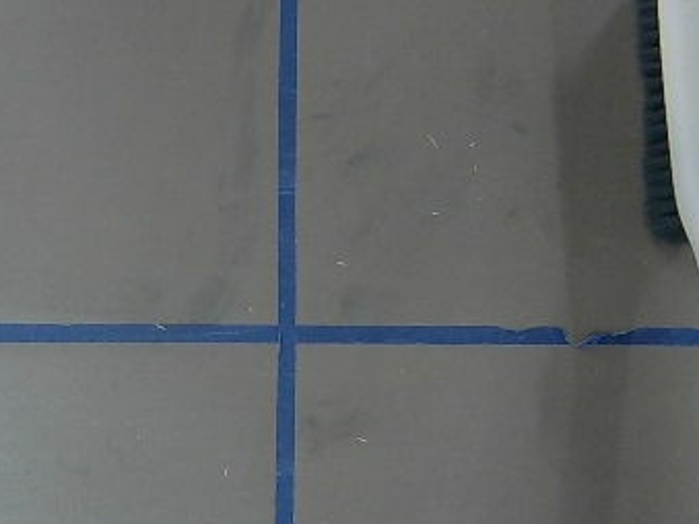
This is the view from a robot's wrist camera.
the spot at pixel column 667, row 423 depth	53.8 cm.
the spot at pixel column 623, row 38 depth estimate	54.4 cm.
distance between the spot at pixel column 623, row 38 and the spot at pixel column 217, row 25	22.8 cm.
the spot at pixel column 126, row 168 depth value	51.0 cm.
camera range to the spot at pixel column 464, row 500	52.4 cm.
